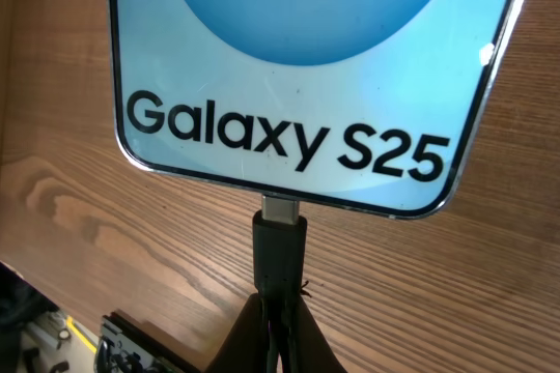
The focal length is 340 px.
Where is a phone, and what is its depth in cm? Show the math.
Position in the image: (306, 99)
Edge pixels: (115, 109), (482, 109)
Apparent size = 482 - 115 = 367 px
True size: about 6.9 cm
Distance = focal length * true size / apparent size = 340 * 6.9 / 367 = 6.4 cm
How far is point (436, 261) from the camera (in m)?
0.284
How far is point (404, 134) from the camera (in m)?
0.058
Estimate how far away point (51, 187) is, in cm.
57.4
